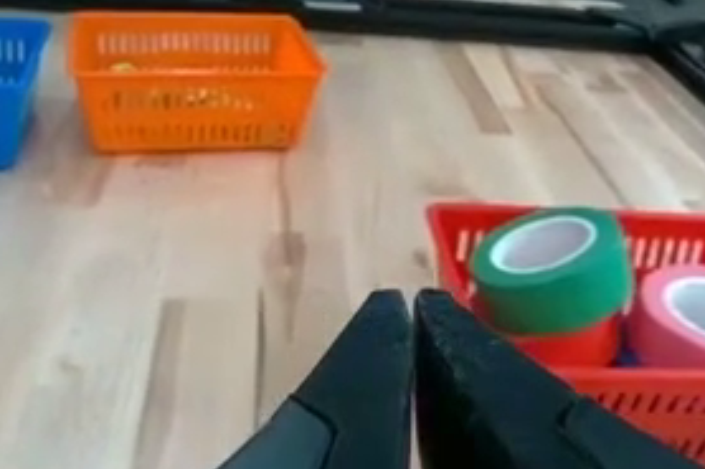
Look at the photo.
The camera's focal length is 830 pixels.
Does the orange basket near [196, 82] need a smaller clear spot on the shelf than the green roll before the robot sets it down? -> No
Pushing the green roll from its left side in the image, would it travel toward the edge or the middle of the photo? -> The edge
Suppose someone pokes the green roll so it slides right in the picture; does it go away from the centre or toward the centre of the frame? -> Away from the centre
